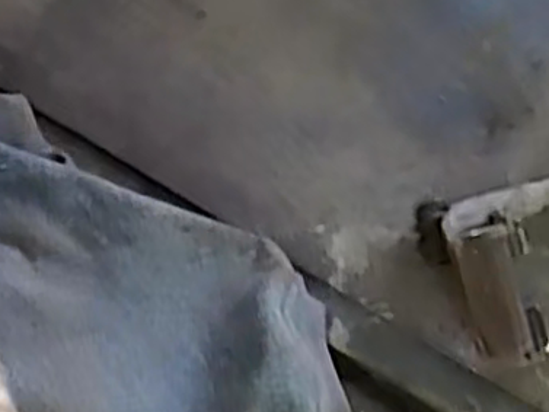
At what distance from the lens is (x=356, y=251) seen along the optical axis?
0.592 meters

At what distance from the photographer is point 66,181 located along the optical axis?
1.585 ft

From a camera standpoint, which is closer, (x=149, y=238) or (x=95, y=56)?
(x=149, y=238)

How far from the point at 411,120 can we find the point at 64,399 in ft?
1.000

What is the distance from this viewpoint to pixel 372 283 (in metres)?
0.584

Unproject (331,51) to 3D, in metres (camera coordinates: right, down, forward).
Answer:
(0.037, -0.100, 0.638)

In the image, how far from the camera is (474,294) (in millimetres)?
515

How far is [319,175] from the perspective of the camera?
0.610 meters

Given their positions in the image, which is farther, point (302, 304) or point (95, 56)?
point (95, 56)

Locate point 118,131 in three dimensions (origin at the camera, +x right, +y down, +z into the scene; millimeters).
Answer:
(-102, -48, 612)

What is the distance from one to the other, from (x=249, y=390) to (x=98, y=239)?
4.47 inches

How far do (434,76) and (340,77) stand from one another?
0.062 m

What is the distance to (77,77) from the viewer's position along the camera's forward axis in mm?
620

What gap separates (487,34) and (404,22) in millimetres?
56

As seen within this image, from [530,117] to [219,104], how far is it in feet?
0.672

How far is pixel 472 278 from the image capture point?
51.5 cm

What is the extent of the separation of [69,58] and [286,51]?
144 millimetres

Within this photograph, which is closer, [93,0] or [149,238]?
[149,238]

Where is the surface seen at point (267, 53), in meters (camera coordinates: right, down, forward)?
(-0.006, -0.100, 0.633)

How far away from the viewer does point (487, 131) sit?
0.630 m

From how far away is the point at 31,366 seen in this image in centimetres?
44.0
